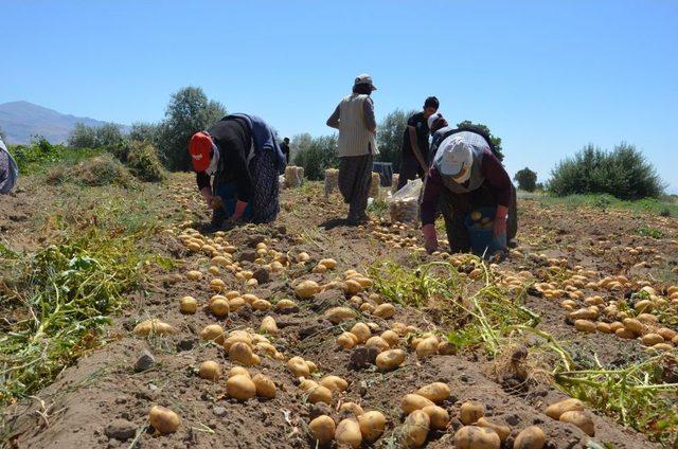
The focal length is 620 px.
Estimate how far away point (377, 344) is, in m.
2.779
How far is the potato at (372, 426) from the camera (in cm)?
216.8
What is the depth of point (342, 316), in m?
3.143
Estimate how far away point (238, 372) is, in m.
2.383
